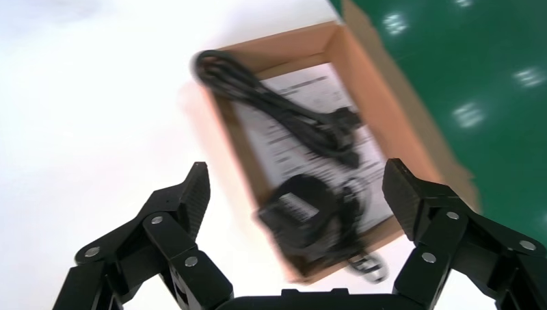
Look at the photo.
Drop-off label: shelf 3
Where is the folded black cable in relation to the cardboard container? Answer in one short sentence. The folded black cable is in the cardboard container.
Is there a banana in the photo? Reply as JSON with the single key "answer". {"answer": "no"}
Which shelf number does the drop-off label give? Shelf 3
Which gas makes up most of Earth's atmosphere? Nitrogen
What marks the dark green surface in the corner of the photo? Bright light reflections
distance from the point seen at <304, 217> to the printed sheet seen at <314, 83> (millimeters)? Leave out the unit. 199
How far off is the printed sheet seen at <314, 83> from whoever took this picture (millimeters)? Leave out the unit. 389
